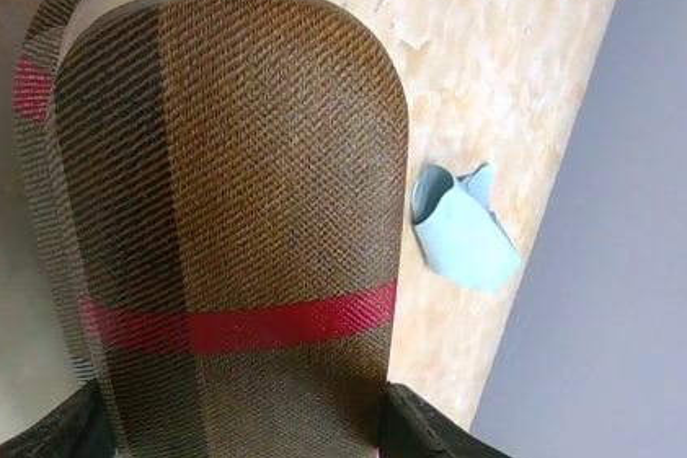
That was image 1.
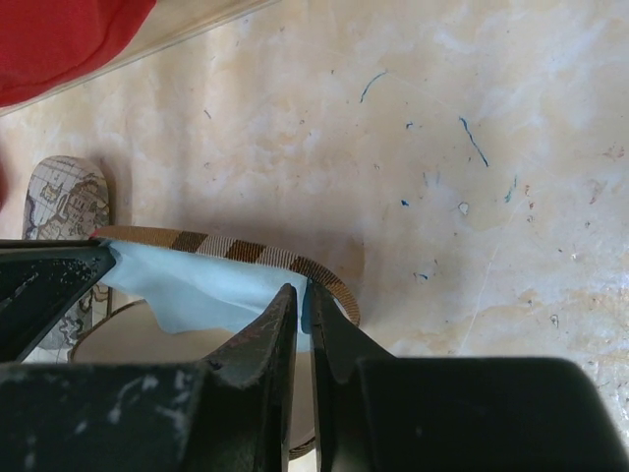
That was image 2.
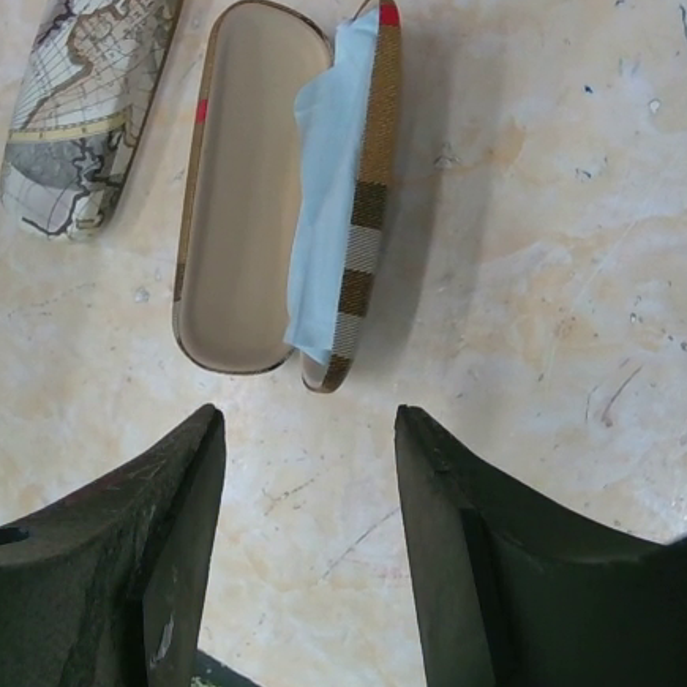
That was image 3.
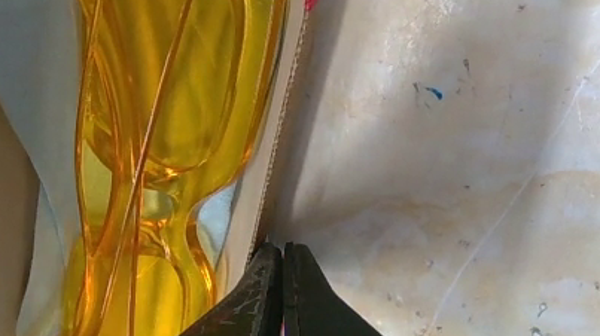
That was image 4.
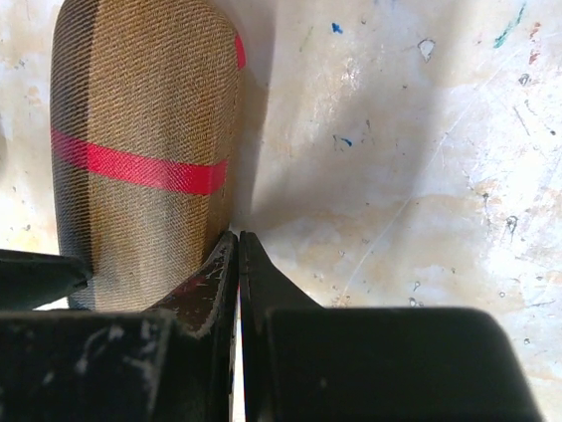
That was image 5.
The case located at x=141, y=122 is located 6.1 cm from the end effector's fingertips.
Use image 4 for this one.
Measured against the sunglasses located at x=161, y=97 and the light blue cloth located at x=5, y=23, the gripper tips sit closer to the sunglasses.
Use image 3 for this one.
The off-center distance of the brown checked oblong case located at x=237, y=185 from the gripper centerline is 3.6 cm left.
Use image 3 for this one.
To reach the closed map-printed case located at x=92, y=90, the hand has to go left.
